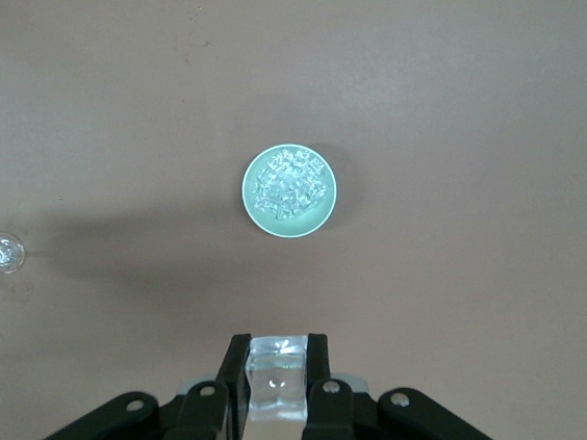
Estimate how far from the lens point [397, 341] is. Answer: 67.3 centimetres
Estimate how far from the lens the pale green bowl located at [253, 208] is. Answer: 59.6 centimetres
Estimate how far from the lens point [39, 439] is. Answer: 74.9 centimetres
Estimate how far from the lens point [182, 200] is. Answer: 63.9 centimetres
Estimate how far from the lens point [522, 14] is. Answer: 55.5 centimetres
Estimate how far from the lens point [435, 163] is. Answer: 60.6 centimetres
